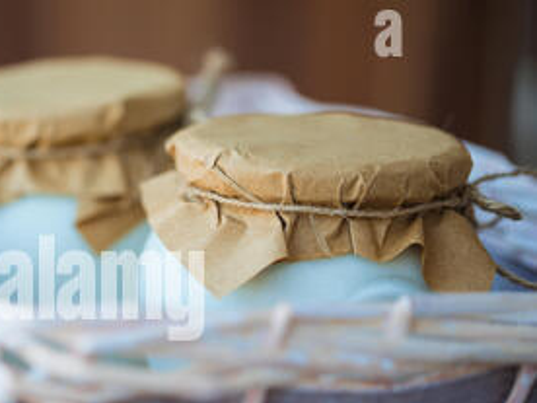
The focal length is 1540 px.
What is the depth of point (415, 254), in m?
0.496
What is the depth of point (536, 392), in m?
0.471
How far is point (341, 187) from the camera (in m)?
0.480
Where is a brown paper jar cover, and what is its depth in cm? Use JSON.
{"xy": [314, 180], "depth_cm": 48.0}
